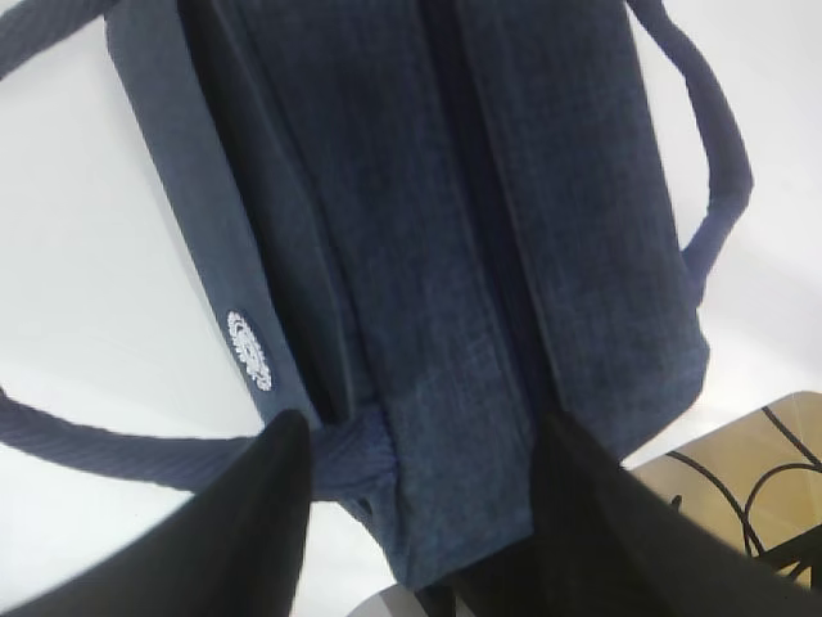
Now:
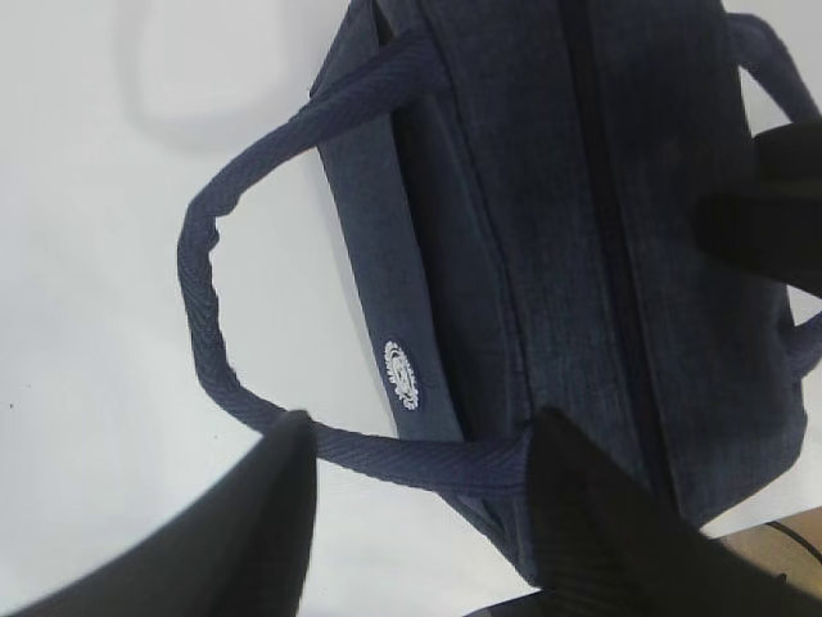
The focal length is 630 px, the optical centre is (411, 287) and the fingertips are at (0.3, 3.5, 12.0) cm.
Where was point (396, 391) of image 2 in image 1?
[247, 371]
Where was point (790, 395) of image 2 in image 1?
[695, 326]
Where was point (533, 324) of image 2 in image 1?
[365, 269]
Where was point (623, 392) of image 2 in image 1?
[500, 344]
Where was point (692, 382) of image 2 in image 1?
[589, 324]
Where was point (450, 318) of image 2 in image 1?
[285, 270]
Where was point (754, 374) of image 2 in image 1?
[660, 307]
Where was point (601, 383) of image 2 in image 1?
[470, 336]
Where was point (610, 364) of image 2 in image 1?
[481, 312]
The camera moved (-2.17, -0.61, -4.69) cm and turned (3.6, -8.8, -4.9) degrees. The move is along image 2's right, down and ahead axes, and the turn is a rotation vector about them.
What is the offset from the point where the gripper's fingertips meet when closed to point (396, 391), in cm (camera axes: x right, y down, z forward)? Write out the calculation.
Match in image 1: (247, 371)
Lens distortion: small
Without the rotation = (247, 371) rotated by (-3.6, 8.8, 4.9) degrees = (338, 399)
Shift in x = 338 − 396 = -58 px
Pixels from centre = 338 − 411 = -73 px
Depth = (focal length × move right − pixels from centre × move ahead) / shift = (630 × (-2.17) − (-73) × (-4.69)) / (-58) = (-1367.1 − 342.37) / (-58) = -1709.47 / (-58) = 29.5 cm
Right of the camera = (x − centre x) × depth / focal length = (396 − 411) × 29.5 / 630 = -0.7 cm
Down from the camera = (y − centre y) × depth / focal length = (391 − 287) × 29.5 / 630 = 4.9 cm
Offset = (right, down, depth) − fingertips = (-0.7, 4.9, 29.5) − (0.3, 3.5, 12.0) = (-1.0, 1.4, 17.5) cm
Would closing now pinch that exact spot? no
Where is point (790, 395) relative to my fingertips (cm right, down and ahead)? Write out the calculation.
Match in image 1: (695, 326)
Lens distortion: small
Without the rotation = (695, 326) rotated by (-3.6, 8.8, 4.9) degrees = (817, 402)
Shift in x = 817 − 790 = 27 px
Pixels from centre = 817 − 411 = 406 px
Depth = (focal length × move right − pixels from centre × move ahead) / shift = (630 × (-2.17) − 406 × (-4.69)) / 27 = (-1367.1 − (-1904.14)) / 27 = 537.04 / 27 = 19.9 cm
Right of the camera = (x − centre x) × depth / focal length = (790 − 411) × 19.9 / 630 = 12.0 cm
Down from the camera = (y − centre y) × depth / focal length = (395 − 287) × 19.9 / 630 = 3.4 cm
Offset = (right, down, depth) − fingertips = (12.0, 3.4, 19.9) − (0.3, 3.5, 12.0) = (11.7, -0.1, 7.9) cm
Would closing now pinch that exact spot? no
